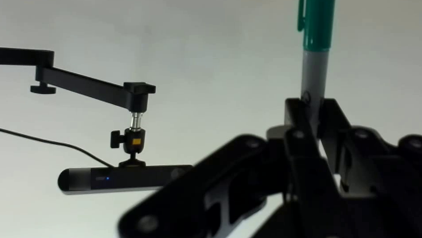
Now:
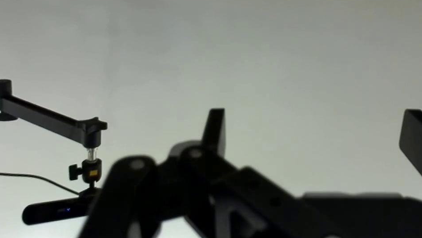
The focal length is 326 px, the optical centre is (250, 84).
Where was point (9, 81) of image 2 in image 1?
[52, 52]
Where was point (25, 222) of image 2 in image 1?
[60, 187]
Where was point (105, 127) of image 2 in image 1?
[153, 91]
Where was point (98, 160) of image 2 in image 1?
[142, 129]
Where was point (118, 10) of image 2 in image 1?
[155, 12]
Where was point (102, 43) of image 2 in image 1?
[136, 45]
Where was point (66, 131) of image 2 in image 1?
[109, 97]
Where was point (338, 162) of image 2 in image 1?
hidden
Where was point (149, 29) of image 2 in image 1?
[184, 31]
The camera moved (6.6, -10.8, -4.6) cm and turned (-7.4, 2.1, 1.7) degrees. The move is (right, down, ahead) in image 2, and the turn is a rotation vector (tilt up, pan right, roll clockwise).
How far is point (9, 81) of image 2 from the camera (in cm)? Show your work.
In image 1: (52, 52)
Lens distortion: small
Without the rotation = (52, 52) rotated by (7.4, -2.1, -1.7) degrees = (29, 14)
Disparity in y = 14 - 81 = -67 px
Pixels from centre = 14 - 84 = -70 px
Depth = (focal length * move down - pixels from centre * move ahead) / disparity = (326 * (-10.8) - (-70) * (-4.6)) / (-67) = (-3520.8 - 322) / (-67) = -3842.8 / (-67) = 57.4 cm
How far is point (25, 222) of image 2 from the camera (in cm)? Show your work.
In image 1: (60, 187)
Lens distortion: small
Without the rotation = (60, 187) rotated by (7.4, -2.1, -1.7) degrees = (53, 150)
Disparity in y = 150 - 222 = -72 px
Pixels from centre = 150 - 84 = 66 px
Depth = (focal length * move down - pixels from centre * move ahead) / disparity = (326 * (-10.8) - 66 * (-4.6)) / (-72) = (-3520.8 - (-303.6)) / (-72) = -3217.2 / (-72) = 44.7 cm
